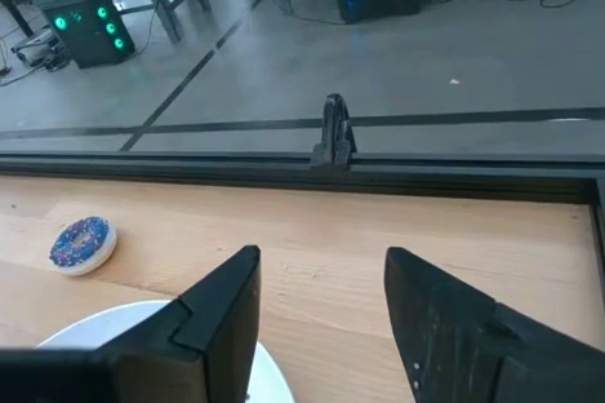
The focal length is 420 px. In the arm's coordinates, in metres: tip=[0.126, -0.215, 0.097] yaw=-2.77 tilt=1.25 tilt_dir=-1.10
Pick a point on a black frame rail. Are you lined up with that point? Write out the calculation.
Black frame rail: at (604, 182)
Going straight down, the gripper lands: below the picture
Error right in the picture ≈ 0.136 m
Error up in the picture ≈ 0.103 m
Picture right, in the arm's axes = (cos(yaw), sin(yaw)) = (cos(-2.77), sin(-2.77)) = (-0.932, -0.363)
Picture up, in the arm's axes = (-sin(yaw), cos(yaw)) = (0.363, -0.932)
Move = error right * picture right + error up * picture up = 0.136 * (-0.932, -0.363) + 0.103 * (0.363, -0.932) = (-0.089, -0.145) m
Target = tip + move = (0.126, -0.215) + (-0.089, -0.145) = (0.037, -0.360) m
Distance to move = sqrt((-0.089)^2 + (-0.145)^2) = 0.170 m
Lined up (within 0.02 m)? 0.170 >= 0.02, so no
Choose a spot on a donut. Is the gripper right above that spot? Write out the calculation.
Donut: at (85, 242)
Going straight down, the gripper lands: below the picture
Error right in the picture ≈ -0.192 m
Error up in the picture ≈ 0.144 m
Picture right, in the arm's axes = (cos(yaw), sin(yaw)) = (cos(-2.77), sin(-2.77)) = (-0.932, -0.363)
Picture up, in the arm's axes = (-sin(yaw), cos(yaw)) = (0.363, -0.932)
Move = error right * picture right + error up * picture up = -0.192 * (-0.932, -0.363) + 0.144 * (0.363, -0.932) = (0.231, -0.065) m
Target = tip + move = (0.126, -0.215) + (0.231, -0.065) = (0.357, -0.280) m
Distance to move = sqrt(0.231^2 + (-0.065)^2) = 0.240 m
Lined up (within 0.02 m)? 0.240 >= 0.02, so no
